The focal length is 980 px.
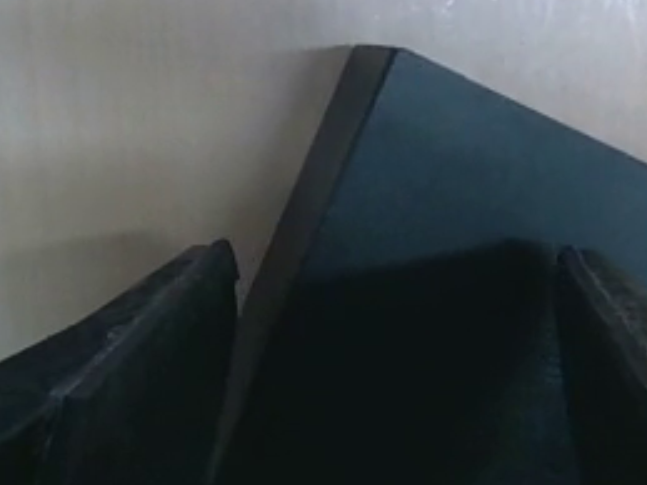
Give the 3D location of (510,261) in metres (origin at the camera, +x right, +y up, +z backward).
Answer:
(0.028, -0.003, -0.143)

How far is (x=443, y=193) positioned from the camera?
138mm

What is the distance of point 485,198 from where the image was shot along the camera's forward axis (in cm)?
14.0

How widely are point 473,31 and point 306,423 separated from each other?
0.072 metres

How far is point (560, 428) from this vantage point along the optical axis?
0.152 meters

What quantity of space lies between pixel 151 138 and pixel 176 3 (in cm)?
2.2

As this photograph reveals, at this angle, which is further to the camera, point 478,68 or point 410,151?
point 478,68

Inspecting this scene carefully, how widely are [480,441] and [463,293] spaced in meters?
0.024

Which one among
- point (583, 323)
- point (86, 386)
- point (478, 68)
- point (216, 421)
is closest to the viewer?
point (86, 386)

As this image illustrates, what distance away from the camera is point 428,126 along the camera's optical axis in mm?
136

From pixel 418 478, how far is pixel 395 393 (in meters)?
0.015

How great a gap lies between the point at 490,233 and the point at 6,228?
0.075 m

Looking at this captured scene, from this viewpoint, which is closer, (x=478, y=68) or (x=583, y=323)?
(x=583, y=323)

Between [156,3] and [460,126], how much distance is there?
0.178ft

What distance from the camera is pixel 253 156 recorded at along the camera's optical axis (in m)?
0.164

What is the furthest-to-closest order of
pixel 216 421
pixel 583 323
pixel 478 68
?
pixel 478 68 > pixel 216 421 > pixel 583 323

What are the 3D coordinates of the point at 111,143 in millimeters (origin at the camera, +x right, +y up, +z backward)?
(-33, 16, -159)

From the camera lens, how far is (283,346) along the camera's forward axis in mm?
141

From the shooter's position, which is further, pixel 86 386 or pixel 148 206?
pixel 148 206

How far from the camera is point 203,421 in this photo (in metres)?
0.137

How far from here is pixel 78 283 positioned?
163 mm

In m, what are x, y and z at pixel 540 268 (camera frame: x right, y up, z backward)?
(0.032, -0.004, -0.144)

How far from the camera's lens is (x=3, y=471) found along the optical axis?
0.253 feet
